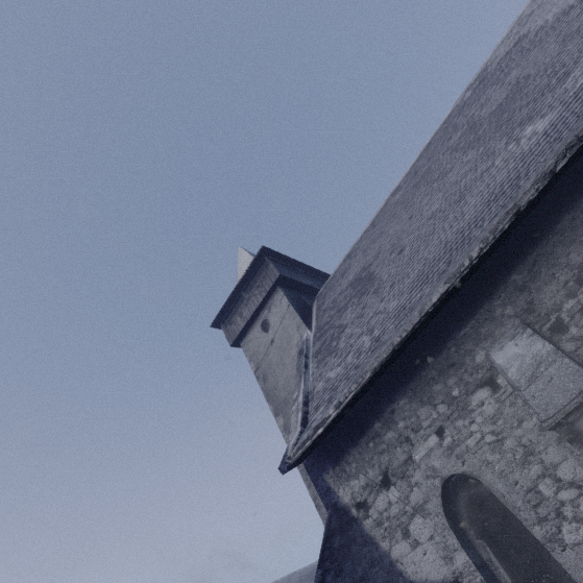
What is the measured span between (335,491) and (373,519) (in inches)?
33.8

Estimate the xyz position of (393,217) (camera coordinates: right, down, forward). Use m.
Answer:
(3.16, -2.30, 10.29)

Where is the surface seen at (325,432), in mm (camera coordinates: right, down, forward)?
(659, 2667, 6423)

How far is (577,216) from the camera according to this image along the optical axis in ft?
15.3

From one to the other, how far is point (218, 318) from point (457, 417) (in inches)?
440

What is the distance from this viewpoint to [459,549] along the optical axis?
15.8ft

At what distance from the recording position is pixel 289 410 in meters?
11.0

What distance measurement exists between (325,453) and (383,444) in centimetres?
134

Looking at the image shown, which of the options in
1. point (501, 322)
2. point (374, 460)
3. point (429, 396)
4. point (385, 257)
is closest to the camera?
point (501, 322)

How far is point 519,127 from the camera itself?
250 inches

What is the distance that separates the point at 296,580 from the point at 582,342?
1105 inches

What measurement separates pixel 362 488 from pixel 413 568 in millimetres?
1246

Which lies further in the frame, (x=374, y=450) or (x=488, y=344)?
(x=374, y=450)

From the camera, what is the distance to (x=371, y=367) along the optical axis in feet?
18.6

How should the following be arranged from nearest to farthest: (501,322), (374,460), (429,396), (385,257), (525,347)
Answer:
(525,347)
(501,322)
(429,396)
(374,460)
(385,257)

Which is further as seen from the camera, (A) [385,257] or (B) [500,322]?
(A) [385,257]

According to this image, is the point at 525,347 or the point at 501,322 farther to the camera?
the point at 501,322

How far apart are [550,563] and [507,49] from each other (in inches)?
464

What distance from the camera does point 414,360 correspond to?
5856mm

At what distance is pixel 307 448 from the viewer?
6303mm

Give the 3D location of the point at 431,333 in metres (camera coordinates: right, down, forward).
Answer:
(2.39, 0.70, 5.75)

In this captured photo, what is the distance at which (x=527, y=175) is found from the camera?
5.22 m

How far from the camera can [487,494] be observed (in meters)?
4.98
